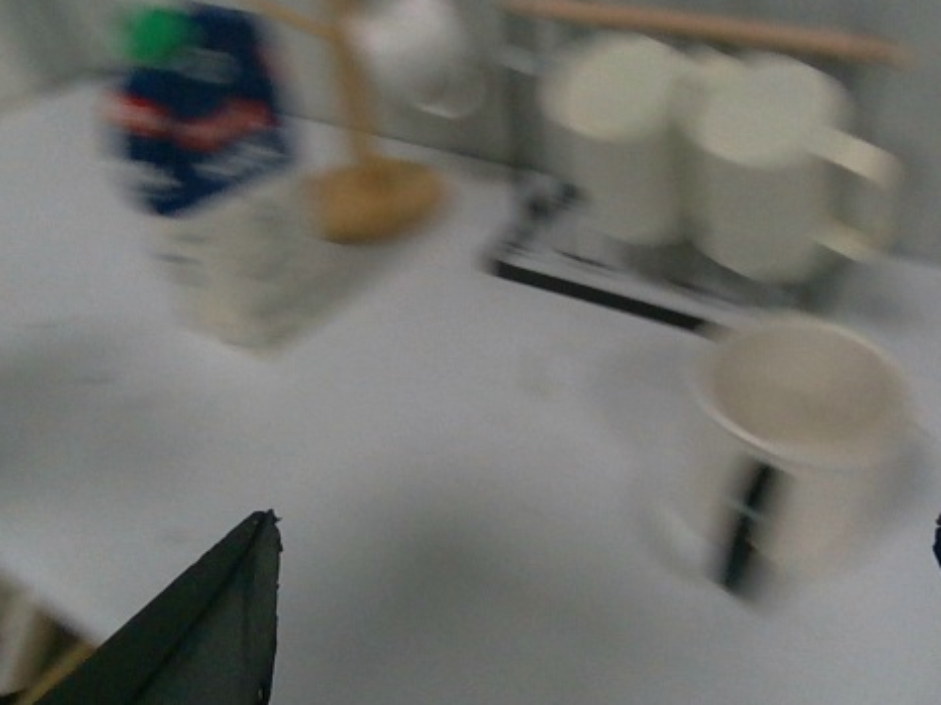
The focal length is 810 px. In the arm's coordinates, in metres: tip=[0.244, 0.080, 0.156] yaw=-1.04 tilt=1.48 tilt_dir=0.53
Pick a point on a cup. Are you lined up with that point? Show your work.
Cup: at (768, 138)
Where the gripper would land, going straight down: below the image
Gap right in the image ≈ 0.117 m
Gap up in the image ≈ 0.314 m
Image right, in the arm's axes = (cos(yaw), sin(yaw)) = (cos(-1.04), sin(-1.04)) = (0.506, -0.862)
Image up, in the arm's axes = (-sin(yaw), cos(yaw)) = (0.862, 0.506)
Move = gap right × image right + gap up × image up = 0.117 × (0.506, -0.862) + 0.314 × (0.862, 0.506) = (0.330, 0.058) m
Target = tip + move = (0.244, 0.080) + (0.330, 0.058) = (0.574, 0.138) m
Distance to move = √(0.330² + 0.058²) = 0.335 m
Lined up (within 0.02 m)? 0.335 ≥ 0.02, so no
